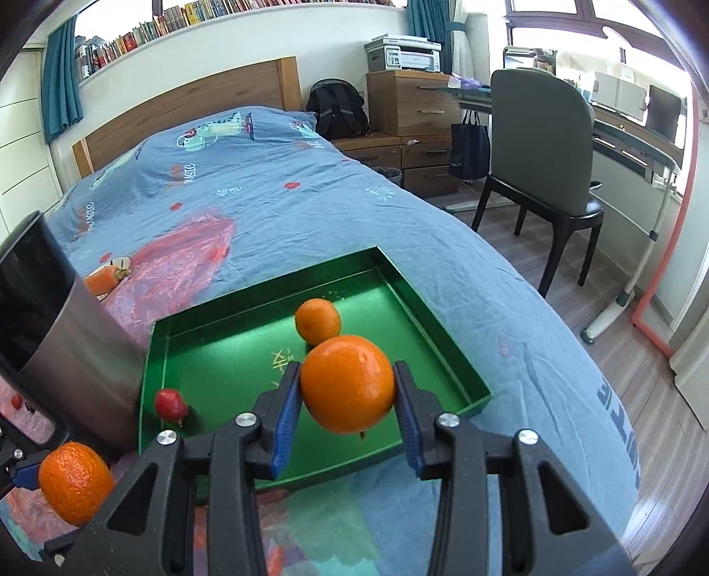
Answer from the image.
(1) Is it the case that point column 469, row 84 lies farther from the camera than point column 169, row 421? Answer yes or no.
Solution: Yes
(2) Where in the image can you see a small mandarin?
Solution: column 318, row 321
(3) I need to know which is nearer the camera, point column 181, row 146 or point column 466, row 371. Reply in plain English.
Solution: The closer one is point column 466, row 371.
